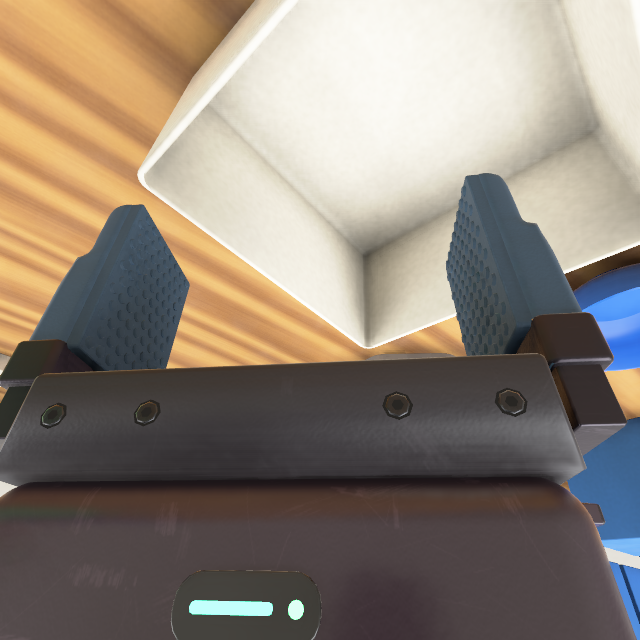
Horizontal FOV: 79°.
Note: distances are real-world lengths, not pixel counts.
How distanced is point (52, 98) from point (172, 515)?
0.327m

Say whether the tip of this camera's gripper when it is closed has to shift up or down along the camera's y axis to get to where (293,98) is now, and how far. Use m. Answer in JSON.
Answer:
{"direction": "up", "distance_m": 0.121}

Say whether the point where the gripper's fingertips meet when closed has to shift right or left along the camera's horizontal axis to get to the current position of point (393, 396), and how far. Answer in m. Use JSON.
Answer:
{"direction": "right", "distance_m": 0.017}

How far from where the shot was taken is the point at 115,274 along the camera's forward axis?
10.3 centimetres

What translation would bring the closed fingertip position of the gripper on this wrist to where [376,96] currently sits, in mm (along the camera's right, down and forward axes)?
(42, -120, 126)

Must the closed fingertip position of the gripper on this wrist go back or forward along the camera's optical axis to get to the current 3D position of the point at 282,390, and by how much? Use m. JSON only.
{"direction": "back", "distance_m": 0.061}

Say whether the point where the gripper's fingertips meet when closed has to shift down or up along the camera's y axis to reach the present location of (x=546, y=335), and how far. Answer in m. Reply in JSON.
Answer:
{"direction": "down", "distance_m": 0.030}

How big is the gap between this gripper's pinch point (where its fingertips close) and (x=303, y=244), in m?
0.164

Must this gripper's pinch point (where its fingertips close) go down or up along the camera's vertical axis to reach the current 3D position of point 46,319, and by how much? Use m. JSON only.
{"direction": "down", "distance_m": 0.027}

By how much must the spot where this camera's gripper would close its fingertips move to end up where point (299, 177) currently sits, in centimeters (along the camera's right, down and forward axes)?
(-1.2, -8.6, 17.7)

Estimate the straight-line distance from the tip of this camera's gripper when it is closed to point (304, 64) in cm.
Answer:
17.5

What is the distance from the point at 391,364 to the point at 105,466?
5.0 centimetres

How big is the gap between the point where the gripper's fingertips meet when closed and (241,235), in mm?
120

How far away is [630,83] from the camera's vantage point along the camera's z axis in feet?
0.534

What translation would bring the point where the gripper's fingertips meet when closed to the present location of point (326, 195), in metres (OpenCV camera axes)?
(0.010, -0.075, 0.189)

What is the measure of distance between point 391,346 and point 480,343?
40.3 cm

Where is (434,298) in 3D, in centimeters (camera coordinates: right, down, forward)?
(8.4, -1.6, 28.4)

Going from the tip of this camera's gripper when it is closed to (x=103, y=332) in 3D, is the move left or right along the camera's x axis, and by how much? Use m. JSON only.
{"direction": "left", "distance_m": 0.049}

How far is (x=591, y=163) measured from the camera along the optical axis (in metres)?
0.251

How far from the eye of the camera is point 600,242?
221mm
